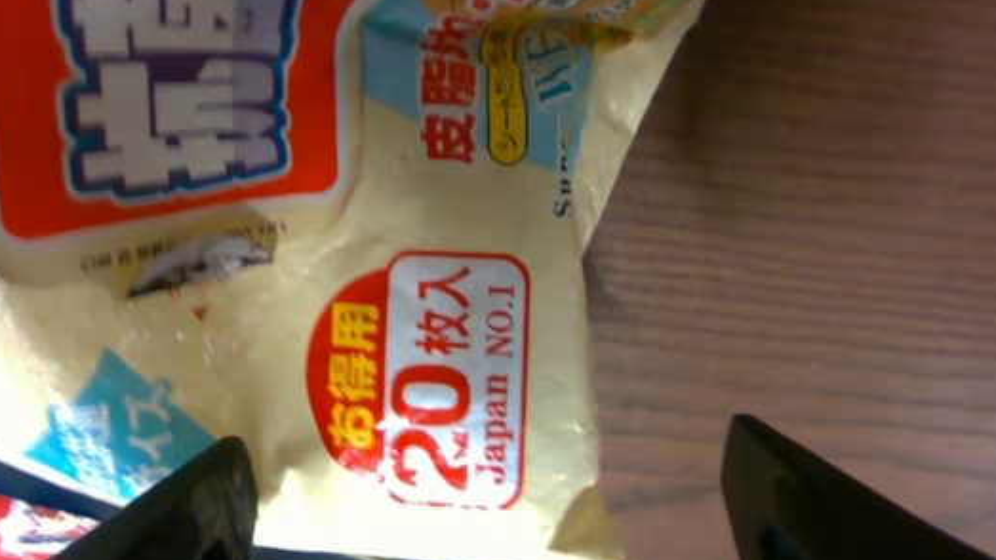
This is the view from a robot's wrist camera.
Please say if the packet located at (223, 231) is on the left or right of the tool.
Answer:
Left
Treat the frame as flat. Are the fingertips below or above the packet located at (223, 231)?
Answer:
Below
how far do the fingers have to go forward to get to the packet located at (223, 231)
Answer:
0.006 m
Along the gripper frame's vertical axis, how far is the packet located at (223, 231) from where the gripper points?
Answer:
Up 0.039 m
